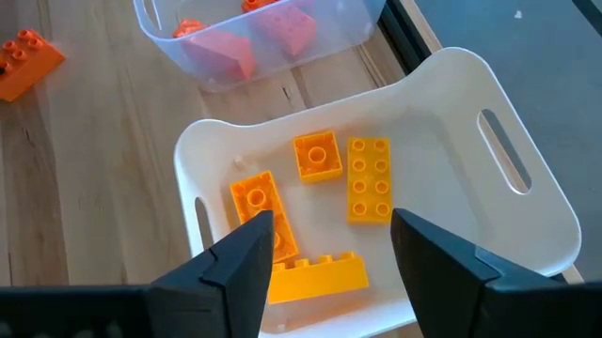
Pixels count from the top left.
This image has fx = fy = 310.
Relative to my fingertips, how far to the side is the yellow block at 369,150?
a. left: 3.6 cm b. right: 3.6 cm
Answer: b.
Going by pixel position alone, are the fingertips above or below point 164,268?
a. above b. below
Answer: a.
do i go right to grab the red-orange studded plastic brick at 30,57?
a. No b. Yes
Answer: a.
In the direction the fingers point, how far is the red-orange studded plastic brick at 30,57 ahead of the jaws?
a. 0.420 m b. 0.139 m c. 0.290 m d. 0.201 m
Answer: d.
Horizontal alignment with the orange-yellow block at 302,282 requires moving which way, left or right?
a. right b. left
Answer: b.
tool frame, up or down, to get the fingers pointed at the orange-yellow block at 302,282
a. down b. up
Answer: a.
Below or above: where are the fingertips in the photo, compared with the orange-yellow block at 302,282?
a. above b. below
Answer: a.
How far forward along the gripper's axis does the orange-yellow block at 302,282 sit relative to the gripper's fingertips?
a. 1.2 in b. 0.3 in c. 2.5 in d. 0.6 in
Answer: c.
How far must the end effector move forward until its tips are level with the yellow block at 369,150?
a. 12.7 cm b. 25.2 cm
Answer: a.
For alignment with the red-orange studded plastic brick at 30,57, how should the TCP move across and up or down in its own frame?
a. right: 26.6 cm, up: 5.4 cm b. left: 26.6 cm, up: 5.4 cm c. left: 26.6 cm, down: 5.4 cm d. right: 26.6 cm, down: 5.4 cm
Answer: b.
